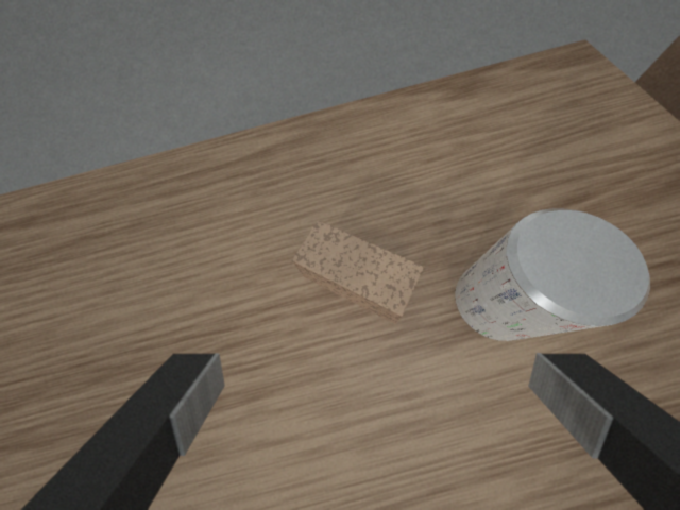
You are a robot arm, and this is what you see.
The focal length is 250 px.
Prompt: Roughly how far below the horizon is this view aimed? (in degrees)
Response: about 66°

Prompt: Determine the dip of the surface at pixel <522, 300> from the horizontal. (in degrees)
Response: about 90°

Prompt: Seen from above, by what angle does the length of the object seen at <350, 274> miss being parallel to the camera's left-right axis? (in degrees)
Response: about 29°

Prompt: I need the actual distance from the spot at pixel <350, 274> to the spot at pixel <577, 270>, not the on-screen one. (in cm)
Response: about 14.7 centimeters

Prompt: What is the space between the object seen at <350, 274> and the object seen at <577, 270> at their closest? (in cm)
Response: about 3.9 centimeters

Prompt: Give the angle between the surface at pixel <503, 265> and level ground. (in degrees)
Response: about 89°

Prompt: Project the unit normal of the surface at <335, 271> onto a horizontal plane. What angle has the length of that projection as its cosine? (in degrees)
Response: about 90°

